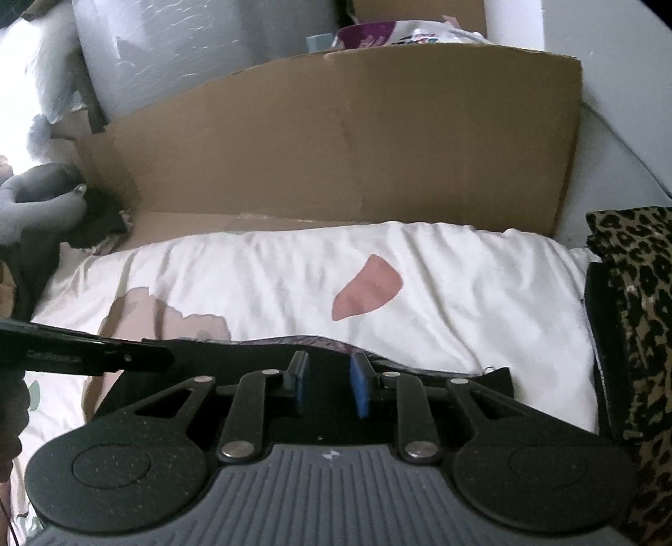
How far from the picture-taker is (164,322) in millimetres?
309

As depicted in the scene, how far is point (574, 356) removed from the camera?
7.05 inches

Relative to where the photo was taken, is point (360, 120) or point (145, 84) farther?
point (145, 84)

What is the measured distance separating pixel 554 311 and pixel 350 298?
0.612ft

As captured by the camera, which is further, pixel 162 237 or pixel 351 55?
pixel 162 237

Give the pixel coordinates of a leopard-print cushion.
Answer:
(639,294)

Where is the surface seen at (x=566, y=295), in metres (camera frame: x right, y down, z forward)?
(0.205, 0.010, 0.216)

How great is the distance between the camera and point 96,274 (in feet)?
1.331

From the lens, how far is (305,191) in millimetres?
388

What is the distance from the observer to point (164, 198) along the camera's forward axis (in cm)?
53.5

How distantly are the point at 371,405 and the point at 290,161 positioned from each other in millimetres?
342

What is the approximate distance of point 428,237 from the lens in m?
0.307

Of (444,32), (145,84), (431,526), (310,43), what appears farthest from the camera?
(145,84)

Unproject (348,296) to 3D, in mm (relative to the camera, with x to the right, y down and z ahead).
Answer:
(15, 12, 292)

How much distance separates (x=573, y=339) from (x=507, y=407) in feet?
0.629

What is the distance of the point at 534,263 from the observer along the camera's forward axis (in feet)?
0.791

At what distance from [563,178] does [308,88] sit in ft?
0.899

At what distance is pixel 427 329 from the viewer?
246 mm
